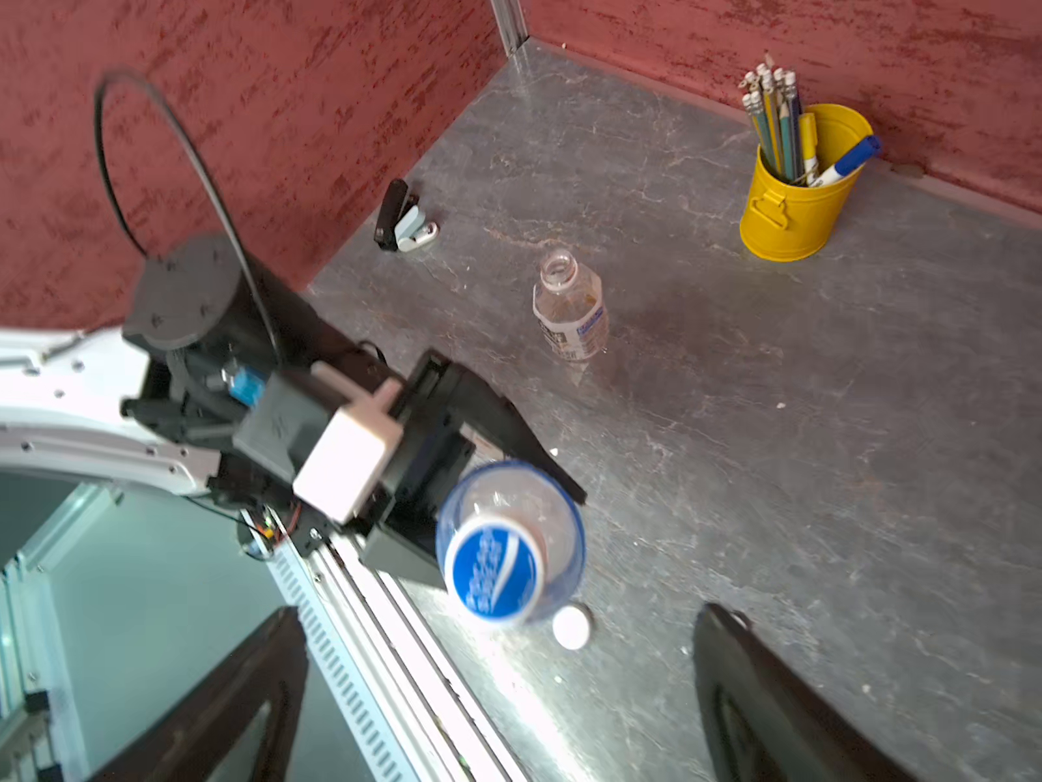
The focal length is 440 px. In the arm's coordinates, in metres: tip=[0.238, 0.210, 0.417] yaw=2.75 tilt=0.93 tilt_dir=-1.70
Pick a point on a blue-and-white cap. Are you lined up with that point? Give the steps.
Blue-and-white cap: pixel (493, 568)
Where the gripper would land if lowered straight down: (528, 625)
Offset right in the picture ≈ -0.008 m
Offset up in the picture ≈ 0.013 m
Picture right, in the arm's axes = (cos(yaw), sin(yaw)) = (cos(2.75), sin(2.75)) = (-0.924, 0.382)
Picture up, in the arm's axes = (-sin(yaw), cos(yaw)) = (-0.382, -0.924)
Move = offset right · picture right + offset up · picture up = -0.008 · (-0.924, 0.382) + 0.013 · (-0.382, -0.924) = (0.002, -0.015) m
Goal = tip + move = (0.238, 0.210) + (0.002, -0.015) = (0.240, 0.195) m
Distance to move = √(0.002² + (-0.015)²) = 0.015 m
Lined up (within 0.02 m)? 0.015 < 0.02, so yes
